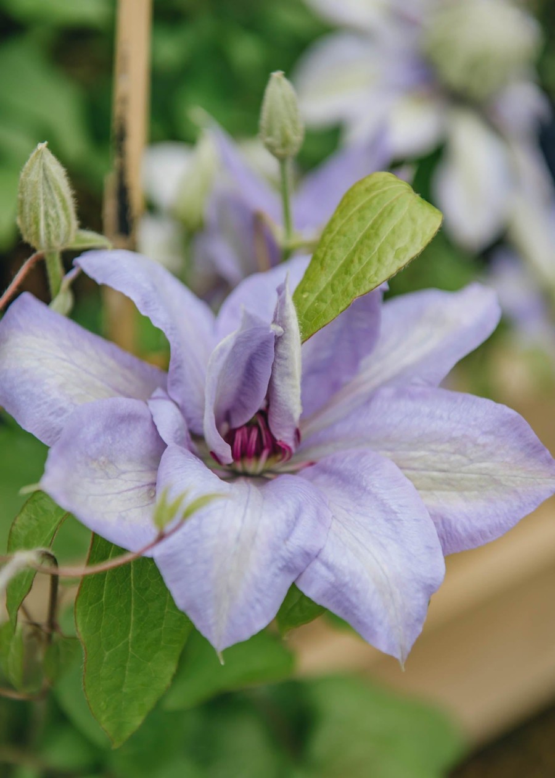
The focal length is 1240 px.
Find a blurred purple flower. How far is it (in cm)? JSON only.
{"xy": [246, 206], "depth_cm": 43.8}
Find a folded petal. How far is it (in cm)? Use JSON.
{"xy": [374, 550], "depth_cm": 30.2}
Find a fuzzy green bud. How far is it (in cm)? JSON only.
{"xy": [45, 203], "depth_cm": 32.6}
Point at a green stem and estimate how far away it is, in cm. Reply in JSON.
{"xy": [286, 205], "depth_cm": 37.4}
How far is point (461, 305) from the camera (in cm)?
35.7
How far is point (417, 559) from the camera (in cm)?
30.0
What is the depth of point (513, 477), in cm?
31.5
